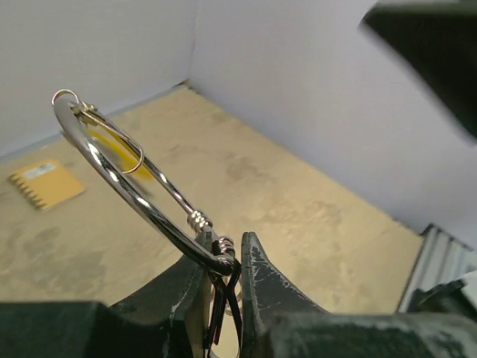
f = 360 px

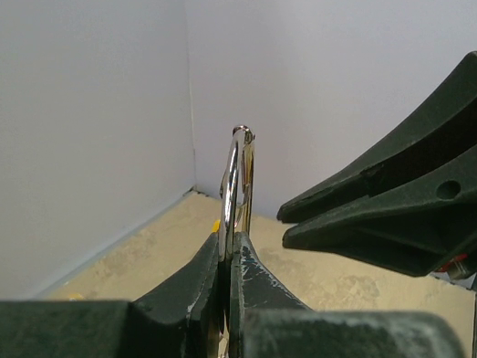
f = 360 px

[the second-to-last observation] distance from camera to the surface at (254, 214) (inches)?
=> 27.6 inches
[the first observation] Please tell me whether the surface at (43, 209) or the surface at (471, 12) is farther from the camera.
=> the surface at (43, 209)
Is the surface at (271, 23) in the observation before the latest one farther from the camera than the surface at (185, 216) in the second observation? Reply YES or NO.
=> NO
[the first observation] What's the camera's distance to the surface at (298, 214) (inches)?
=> 28.7 inches
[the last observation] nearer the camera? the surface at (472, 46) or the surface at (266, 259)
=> the surface at (472, 46)
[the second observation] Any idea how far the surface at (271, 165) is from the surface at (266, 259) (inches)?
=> 9.5 inches
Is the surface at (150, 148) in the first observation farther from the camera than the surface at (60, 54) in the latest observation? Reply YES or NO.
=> YES
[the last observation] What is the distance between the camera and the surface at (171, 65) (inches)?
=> 33.6 inches
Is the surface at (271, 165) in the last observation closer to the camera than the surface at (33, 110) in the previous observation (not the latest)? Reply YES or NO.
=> NO
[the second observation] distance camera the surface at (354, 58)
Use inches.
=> 26.8 inches
